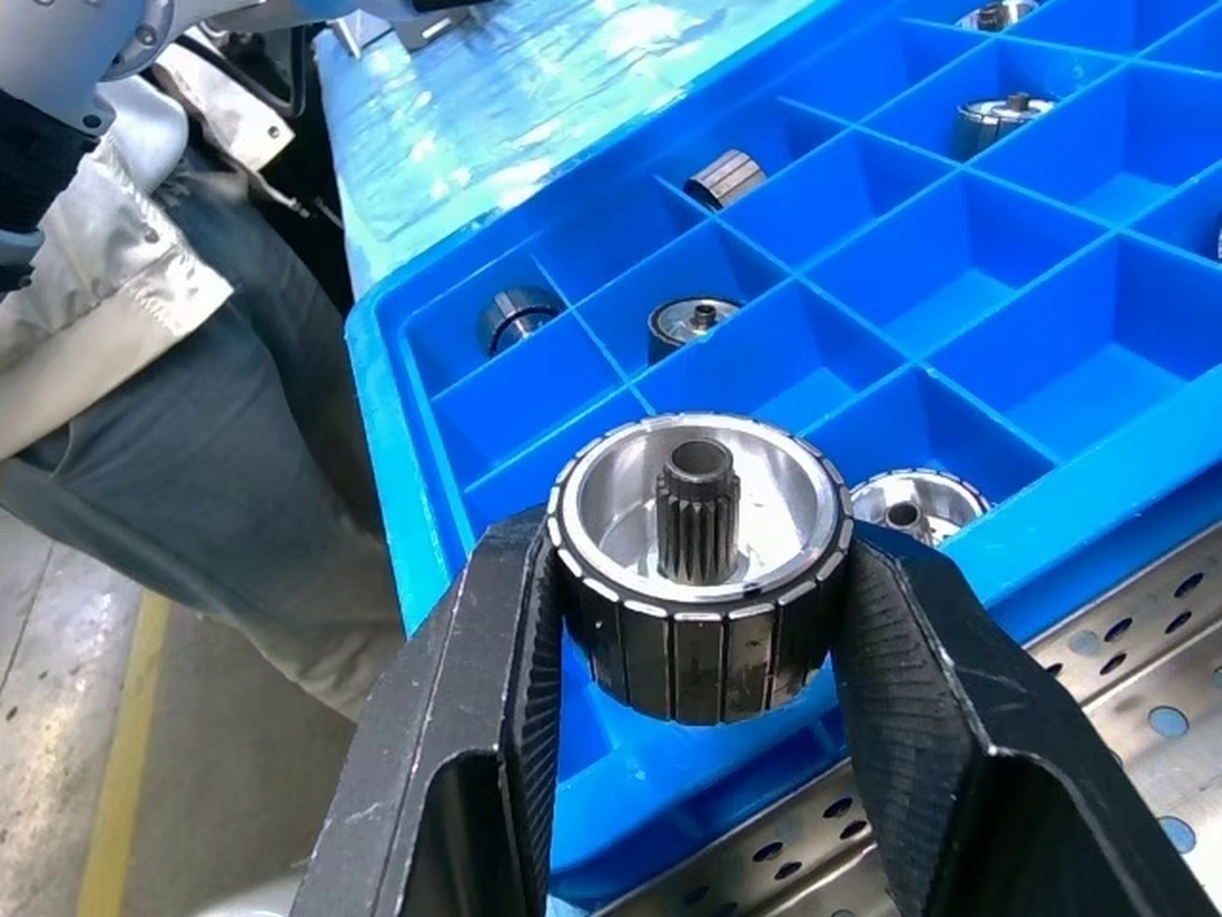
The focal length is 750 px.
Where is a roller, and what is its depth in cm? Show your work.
Pixel: (699, 568)
Edges: (663, 719), (719, 414)
Size in the image = √((719 - 663)² + (719 - 414)²) = 310 px
True size ≈ 3.8 cm
Depth = focal length · true size / size in the image = 750 · 3.8 / 310 = 9.2 cm
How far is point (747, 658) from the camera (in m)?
0.079
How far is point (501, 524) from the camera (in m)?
0.091
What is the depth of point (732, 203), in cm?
24.3
